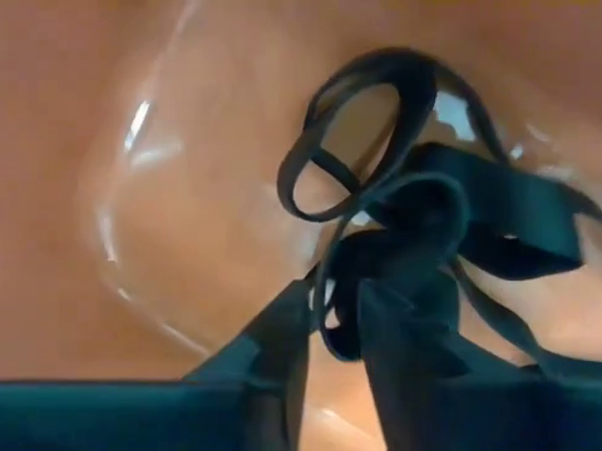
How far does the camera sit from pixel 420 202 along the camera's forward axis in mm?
129

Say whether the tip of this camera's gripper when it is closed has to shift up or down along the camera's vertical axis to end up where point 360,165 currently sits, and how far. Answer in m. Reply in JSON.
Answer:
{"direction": "up", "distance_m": 0.040}

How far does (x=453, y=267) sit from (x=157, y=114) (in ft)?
0.383

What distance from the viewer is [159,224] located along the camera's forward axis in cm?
16.0

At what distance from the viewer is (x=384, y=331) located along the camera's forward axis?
0.262ft

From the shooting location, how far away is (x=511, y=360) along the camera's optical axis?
0.512ft

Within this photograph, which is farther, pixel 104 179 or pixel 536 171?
pixel 104 179

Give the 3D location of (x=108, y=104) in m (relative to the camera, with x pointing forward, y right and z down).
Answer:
(0.137, -0.065, -0.041)

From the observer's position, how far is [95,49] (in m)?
0.120

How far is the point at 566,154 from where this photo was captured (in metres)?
0.126

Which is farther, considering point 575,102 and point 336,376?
point 336,376

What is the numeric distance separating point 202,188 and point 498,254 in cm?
10.4

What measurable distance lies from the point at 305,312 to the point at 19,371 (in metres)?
0.109

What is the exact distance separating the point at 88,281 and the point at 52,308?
1.8 cm

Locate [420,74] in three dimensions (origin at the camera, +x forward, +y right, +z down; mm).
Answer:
(122, 36, -45)

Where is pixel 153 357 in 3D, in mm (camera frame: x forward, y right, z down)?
(165, -60, 54)

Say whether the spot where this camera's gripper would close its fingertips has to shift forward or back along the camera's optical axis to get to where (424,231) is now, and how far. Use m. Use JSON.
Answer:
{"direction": "forward", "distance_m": 0.021}

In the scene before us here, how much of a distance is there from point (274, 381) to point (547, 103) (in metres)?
0.119

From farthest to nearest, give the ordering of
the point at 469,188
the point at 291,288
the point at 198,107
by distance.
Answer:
the point at 198,107 → the point at 469,188 → the point at 291,288

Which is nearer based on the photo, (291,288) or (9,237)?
(291,288)

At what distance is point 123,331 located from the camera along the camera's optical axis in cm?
16.4

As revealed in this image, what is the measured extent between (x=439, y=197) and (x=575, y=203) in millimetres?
47

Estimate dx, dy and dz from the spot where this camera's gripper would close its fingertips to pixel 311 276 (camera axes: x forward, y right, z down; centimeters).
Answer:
(3.7, -0.6, -0.2)

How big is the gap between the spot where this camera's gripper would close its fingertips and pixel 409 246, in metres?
0.036

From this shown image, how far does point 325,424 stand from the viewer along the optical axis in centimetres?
18.4

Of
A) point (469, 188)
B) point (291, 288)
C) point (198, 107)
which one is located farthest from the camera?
point (198, 107)

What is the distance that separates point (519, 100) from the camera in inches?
4.88
